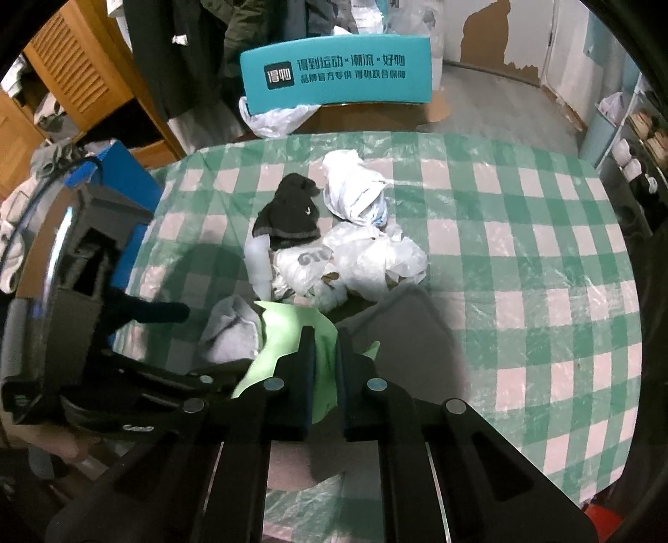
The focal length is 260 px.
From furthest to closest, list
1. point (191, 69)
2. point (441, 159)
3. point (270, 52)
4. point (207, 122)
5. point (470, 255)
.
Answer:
point (207, 122), point (191, 69), point (270, 52), point (441, 159), point (470, 255)

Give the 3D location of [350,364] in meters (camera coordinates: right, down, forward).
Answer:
(0.010, 0.035, 0.092)

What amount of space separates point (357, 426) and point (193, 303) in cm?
21.4

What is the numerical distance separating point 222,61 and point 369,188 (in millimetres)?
530

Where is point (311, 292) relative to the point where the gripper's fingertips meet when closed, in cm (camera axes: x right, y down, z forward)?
(-1.0, -2.1, 5.5)

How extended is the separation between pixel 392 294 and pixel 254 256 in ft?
0.35

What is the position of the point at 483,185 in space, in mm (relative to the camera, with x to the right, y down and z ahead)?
(167, -89, 221)

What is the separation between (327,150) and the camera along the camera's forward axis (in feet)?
0.86

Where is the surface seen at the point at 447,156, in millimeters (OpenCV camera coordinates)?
(132, -122, 233)

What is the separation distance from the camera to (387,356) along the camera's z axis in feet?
0.53

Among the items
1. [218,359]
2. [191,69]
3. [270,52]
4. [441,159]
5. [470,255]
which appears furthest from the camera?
[191,69]

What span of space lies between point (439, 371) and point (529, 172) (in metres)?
0.24

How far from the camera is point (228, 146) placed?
292mm

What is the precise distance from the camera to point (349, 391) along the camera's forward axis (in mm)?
78

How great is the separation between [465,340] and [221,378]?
0.596 ft

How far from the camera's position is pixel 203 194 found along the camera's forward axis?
0.903 feet

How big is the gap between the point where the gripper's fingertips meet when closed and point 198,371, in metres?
0.08

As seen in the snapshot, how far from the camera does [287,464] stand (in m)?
0.12

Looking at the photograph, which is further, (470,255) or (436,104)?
(436,104)

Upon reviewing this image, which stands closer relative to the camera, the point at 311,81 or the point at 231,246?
the point at 231,246

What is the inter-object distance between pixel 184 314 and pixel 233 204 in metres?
0.13

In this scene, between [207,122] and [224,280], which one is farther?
[207,122]

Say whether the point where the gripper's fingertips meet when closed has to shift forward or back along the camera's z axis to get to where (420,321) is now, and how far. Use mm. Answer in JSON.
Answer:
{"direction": "forward", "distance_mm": 41}

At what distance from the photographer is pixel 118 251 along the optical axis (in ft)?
0.27

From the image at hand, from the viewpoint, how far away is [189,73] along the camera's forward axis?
0.41 m

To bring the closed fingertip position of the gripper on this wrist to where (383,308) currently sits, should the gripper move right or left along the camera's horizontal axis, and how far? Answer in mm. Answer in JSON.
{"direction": "right", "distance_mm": 39}

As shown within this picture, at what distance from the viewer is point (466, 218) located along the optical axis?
0.22m
